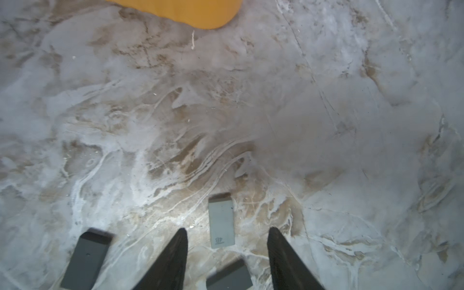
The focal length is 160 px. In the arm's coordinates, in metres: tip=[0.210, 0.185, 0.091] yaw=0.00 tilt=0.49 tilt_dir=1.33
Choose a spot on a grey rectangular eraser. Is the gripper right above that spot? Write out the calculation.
Grey rectangular eraser: at (220, 206)
Going straight down, the gripper lands at: (220, 197)
Error right in the picture ≈ -0.001 m
Error up in the picture ≈ -0.007 m
Picture right, in the arm's axes = (cos(yaw), sin(yaw)) = (cos(0.00), sin(0.00)) = (1.000, 0.000)
Picture up, in the arm's axes = (-sin(yaw), cos(yaw)) = (0.000, 1.000)
Move = error right · picture right + error up · picture up = -0.001 · (1.000, 0.000) + (-0.007) · (0.000, 1.000) = (-0.001, -0.007) m
Target = tip + move = (0.210, 0.185) + (-0.001, -0.007) = (0.209, 0.178) m
Length of the move = √((-0.001)² + (-0.007)²) = 0.007 m
Lined up (within 0.02 m)? 0.007 < 0.02, so yes
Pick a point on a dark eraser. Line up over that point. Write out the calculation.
Dark eraser: at (92, 246)
Going straight down, the gripper lands at: (220, 197)
Error right in the picture ≈ -0.116 m
Error up in the picture ≈ -0.035 m
Picture right, in the arm's axes = (cos(yaw), sin(yaw)) = (cos(0.00), sin(0.00)) = (1.000, 0.000)
Picture up, in the arm's axes = (-sin(yaw), cos(yaw)) = (0.000, 1.000)
Move = error right · picture right + error up · picture up = -0.116 · (1.000, 0.000) + (-0.035) · (0.000, 1.000) = (-0.116, -0.035) m
Target = tip + move = (0.210, 0.185) + (-0.116, -0.035) = (0.094, 0.150) m
Length of the move = √((-0.116)² + (-0.035)²) = 0.121 m
Lined up before the move (within 0.02 m)? 0.121 ≥ 0.02, so no
